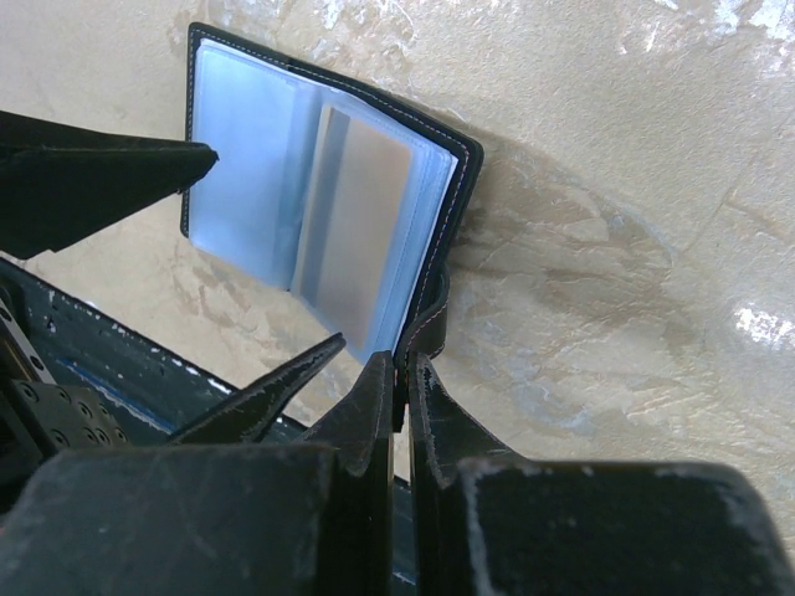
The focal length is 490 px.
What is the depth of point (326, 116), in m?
0.186
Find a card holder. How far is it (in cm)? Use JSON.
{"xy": [338, 189], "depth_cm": 19.0}
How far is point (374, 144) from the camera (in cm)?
17.2
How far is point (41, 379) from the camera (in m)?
0.152
